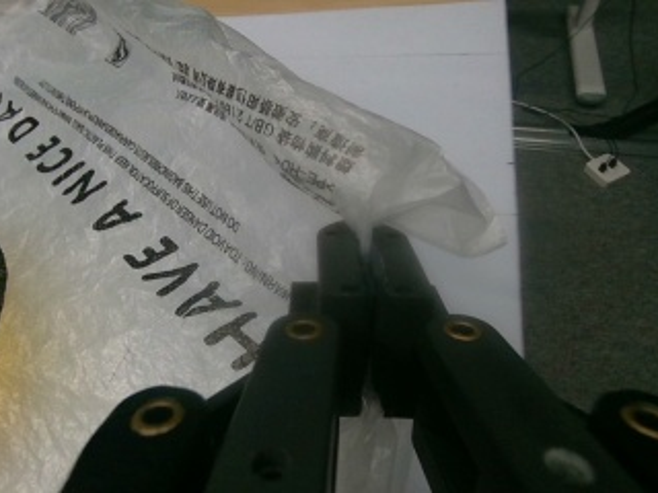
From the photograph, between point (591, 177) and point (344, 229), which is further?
point (591, 177)

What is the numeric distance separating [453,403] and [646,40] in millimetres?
1500

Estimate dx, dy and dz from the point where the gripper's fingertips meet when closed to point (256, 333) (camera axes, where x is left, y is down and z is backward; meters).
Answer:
(0.026, 0.016, -0.003)

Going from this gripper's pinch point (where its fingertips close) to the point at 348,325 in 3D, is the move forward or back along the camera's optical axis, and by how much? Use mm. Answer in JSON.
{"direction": "back", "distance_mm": 32}

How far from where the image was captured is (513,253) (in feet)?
0.448

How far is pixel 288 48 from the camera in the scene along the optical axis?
228 millimetres

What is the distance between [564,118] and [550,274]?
0.431m

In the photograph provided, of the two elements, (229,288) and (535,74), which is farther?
(535,74)

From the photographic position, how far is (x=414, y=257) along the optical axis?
94 mm

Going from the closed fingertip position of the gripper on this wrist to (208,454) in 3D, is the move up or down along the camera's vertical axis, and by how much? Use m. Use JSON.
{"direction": "down", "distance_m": 0.021}

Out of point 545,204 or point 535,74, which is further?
point 535,74

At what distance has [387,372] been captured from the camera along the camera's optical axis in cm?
8.0

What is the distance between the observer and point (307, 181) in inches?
5.72

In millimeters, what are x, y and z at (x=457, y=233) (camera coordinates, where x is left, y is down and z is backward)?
(-38, -4, -133)

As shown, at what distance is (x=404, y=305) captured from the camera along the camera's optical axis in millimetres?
79

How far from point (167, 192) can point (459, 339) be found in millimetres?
127

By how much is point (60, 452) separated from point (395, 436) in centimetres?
8.8

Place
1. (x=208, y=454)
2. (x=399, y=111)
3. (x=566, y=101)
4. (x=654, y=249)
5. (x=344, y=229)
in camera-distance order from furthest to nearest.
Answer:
(x=566, y=101) > (x=654, y=249) > (x=399, y=111) > (x=344, y=229) > (x=208, y=454)

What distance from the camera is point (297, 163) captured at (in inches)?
5.84

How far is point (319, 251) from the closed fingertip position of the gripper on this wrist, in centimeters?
1.8

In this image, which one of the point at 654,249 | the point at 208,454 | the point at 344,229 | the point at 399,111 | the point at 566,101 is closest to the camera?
the point at 208,454

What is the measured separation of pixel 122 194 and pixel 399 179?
104mm

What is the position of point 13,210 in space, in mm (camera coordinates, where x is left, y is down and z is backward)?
(124, -14, -173)

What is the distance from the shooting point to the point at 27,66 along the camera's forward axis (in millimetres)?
218

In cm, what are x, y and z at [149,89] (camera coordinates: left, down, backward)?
(7.8, -6.8, -19.2)

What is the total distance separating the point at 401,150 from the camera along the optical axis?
140 millimetres

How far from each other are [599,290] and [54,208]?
92.7 cm
